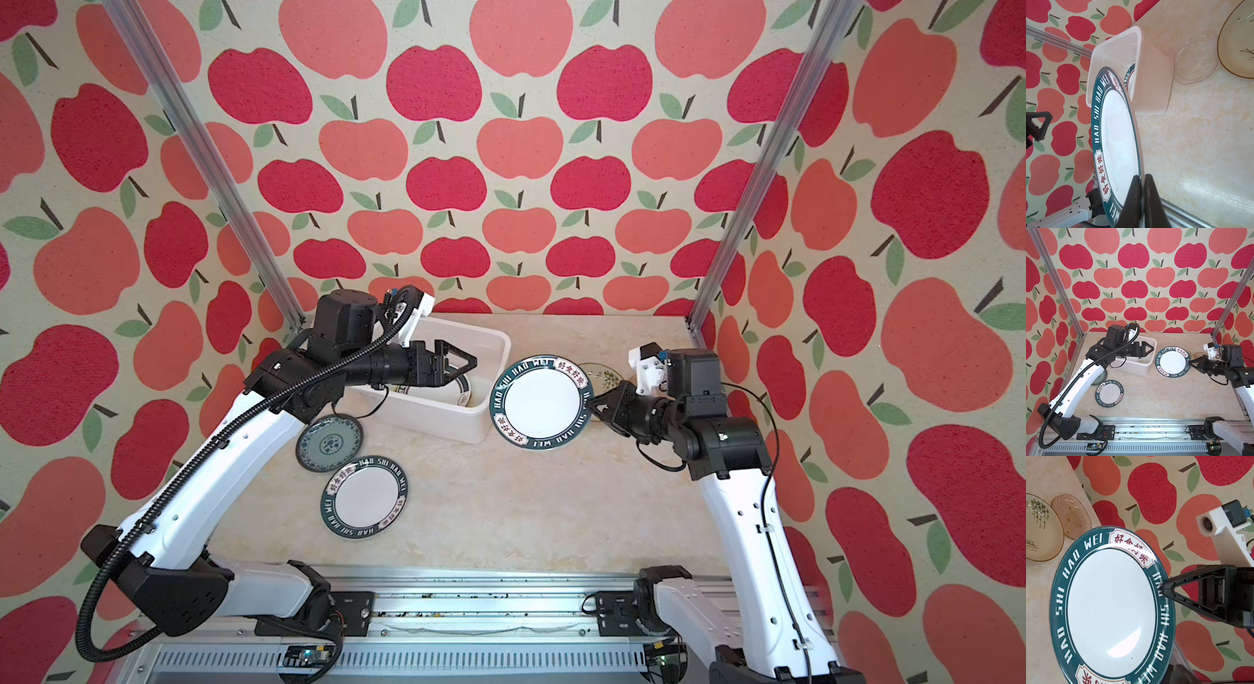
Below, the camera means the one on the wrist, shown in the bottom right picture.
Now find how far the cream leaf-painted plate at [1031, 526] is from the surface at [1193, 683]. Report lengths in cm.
Roughly 51.7 centimetres in a straight line.
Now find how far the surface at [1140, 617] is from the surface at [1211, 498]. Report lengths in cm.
Roughly 48.7 centimetres in a straight line.
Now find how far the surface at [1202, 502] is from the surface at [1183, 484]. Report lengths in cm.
Roughly 7.3 centimetres in a straight line.
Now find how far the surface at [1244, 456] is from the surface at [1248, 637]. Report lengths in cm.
Roughly 48.5 centimetres in a straight line.
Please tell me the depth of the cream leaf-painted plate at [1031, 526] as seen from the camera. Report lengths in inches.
19.4 inches.
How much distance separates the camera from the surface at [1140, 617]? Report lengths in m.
The depth is 0.282 metres.
